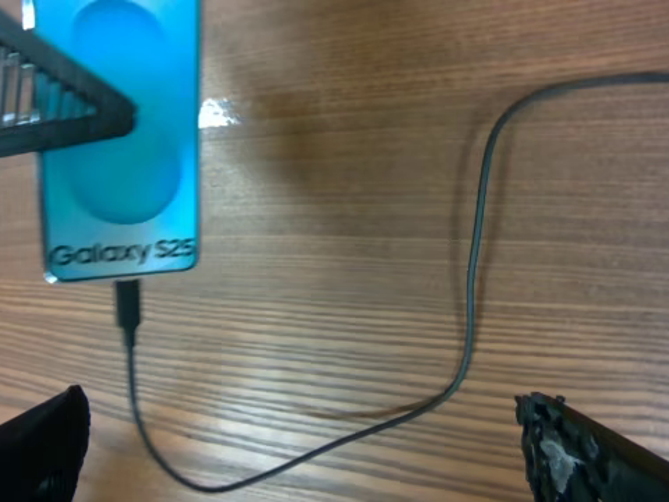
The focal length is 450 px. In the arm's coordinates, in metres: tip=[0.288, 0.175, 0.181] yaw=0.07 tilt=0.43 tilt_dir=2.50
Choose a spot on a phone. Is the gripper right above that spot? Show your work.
Phone: pixel (120, 183)
Spot straight below the gripper: (411, 262)
Gap right in the picture ≈ -0.115 m
Gap up in the picture ≈ 0.047 m
Picture right, in the arm's axes = (cos(yaw), sin(yaw)) = (cos(0.07), sin(0.07)) = (0.998, 0.070)
Picture up, in the arm's axes = (-sin(yaw), cos(yaw)) = (-0.070, 0.998)
Move = gap right · picture right + gap up · picture up = -0.115 · (0.998, 0.070) + 0.047 · (-0.070, 0.998) = (-0.118, 0.039) m
Target = tip + move = (0.288, 0.175) + (-0.118, 0.039) = (0.170, 0.214) m
Distance to move = √((-0.118)² + 0.039²) = 0.124 m
Lined up (within 0.02 m)? 0.124 ≥ 0.02, so no
